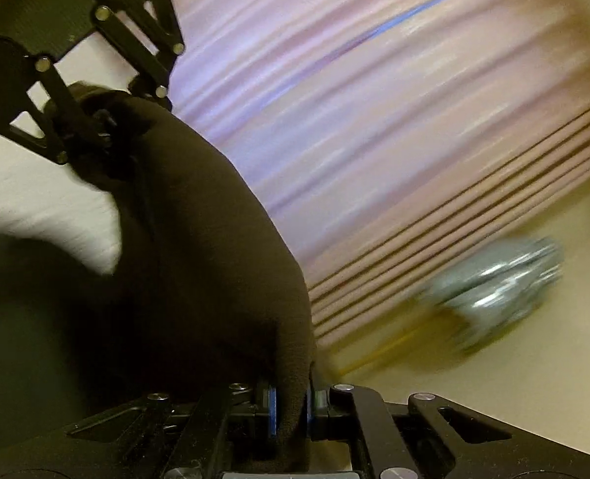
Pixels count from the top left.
distance from camera to pixel (557, 227) (m): 1.8
camera depth of pixel (355, 84) (m): 1.7
nearer the camera, pixel (384, 89) or pixel (336, 306): pixel (384, 89)
spatial distance pixel (277, 197) to pixel (438, 256) (m): 0.9
camera depth of pixel (438, 256) (m): 1.8
